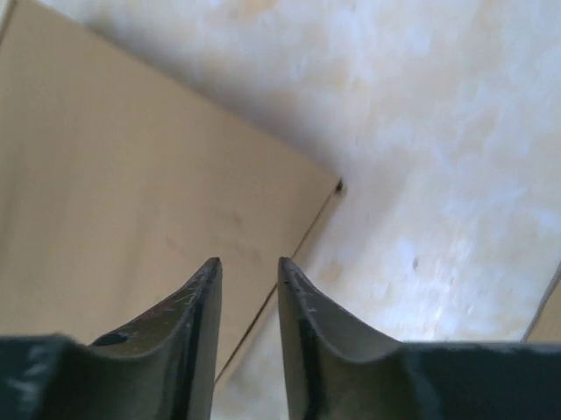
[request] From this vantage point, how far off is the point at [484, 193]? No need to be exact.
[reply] The camera is 0.25 meters from the point at [484, 193].
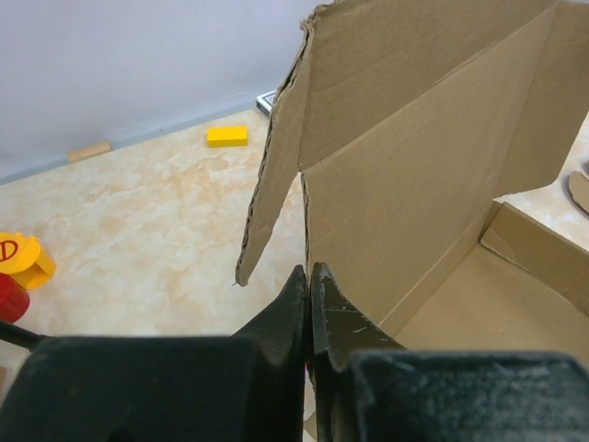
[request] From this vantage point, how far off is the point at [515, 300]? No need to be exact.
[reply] The camera is 0.38 meters from the point at [515, 300].
